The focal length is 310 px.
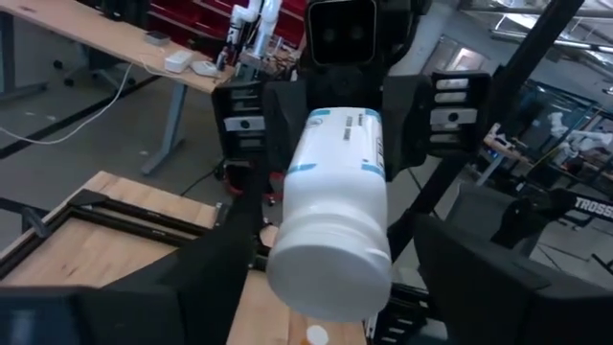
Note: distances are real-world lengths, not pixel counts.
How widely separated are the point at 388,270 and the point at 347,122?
68 mm

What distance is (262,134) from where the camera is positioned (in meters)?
0.23

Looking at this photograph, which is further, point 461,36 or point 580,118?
point 461,36

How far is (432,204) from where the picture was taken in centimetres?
70.5

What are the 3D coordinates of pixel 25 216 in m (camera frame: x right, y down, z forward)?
(-0.567, 0.082, 0.614)

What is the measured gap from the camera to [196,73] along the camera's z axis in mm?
2277

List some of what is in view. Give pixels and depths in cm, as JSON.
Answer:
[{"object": "white cap", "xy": [330, 259], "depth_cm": 9.0}]

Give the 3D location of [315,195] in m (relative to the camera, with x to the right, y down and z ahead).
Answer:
(0.002, 0.007, 0.103)

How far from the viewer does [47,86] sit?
105.16 inches

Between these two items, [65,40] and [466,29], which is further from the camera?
[466,29]

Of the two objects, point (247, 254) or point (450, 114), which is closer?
point (247, 254)

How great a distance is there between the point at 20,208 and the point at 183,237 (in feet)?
4.95

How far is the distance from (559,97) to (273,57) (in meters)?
4.48

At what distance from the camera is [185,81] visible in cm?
210.5

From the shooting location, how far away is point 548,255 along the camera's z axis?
154.57 inches

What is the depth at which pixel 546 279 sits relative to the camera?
0.204ft

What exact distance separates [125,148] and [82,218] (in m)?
1.97

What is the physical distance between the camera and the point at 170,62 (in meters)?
2.09
